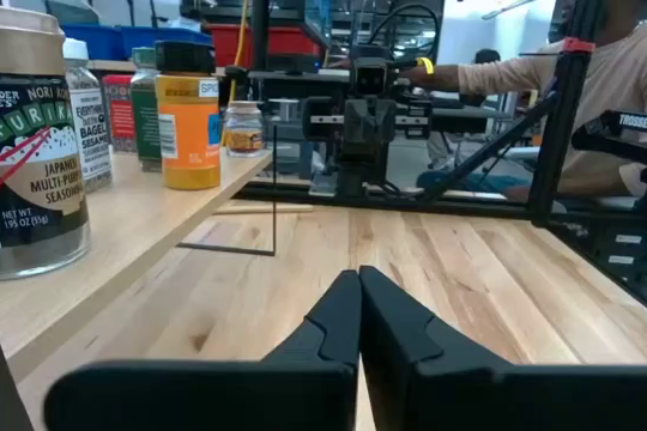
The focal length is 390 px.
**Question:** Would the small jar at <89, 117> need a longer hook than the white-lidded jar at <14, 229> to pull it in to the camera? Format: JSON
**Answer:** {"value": "yes"}

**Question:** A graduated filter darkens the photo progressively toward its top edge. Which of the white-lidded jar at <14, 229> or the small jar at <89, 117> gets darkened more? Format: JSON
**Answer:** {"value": "the small jar"}

